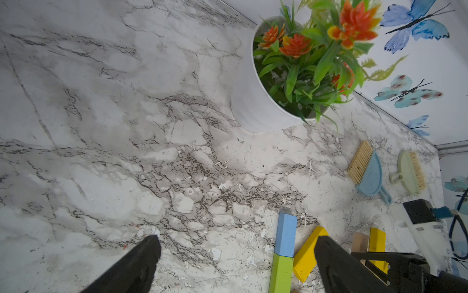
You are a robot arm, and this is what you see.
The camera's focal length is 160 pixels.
Question: For the hand to aim right at the white plant pot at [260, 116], up or down according to its camera?
Answer: Up

Question: how far to the yellow bar at [304, 264] from the fingertips
Answer: Approx. 25.3cm

Question: left/right distance from the fingertips to the white plant pot
Answer: 3.2cm right

Question: What advance is still needed to bring the fingertips level with the white plant pot?
Answer: Approx. 14.8cm

